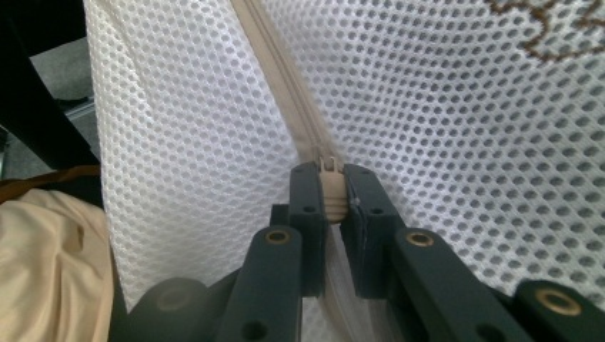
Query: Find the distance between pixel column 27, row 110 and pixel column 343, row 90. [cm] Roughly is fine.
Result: 45 cm
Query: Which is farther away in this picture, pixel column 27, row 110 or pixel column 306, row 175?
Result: Pixel column 27, row 110
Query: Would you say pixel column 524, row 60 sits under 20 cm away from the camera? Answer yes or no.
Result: Yes
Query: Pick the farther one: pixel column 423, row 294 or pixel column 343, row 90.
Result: Pixel column 343, row 90
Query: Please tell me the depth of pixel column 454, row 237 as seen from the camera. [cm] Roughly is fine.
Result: 10 cm
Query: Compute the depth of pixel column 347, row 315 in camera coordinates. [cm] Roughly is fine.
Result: 10 cm
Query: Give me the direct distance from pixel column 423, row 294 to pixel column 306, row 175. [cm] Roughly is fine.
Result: 5 cm
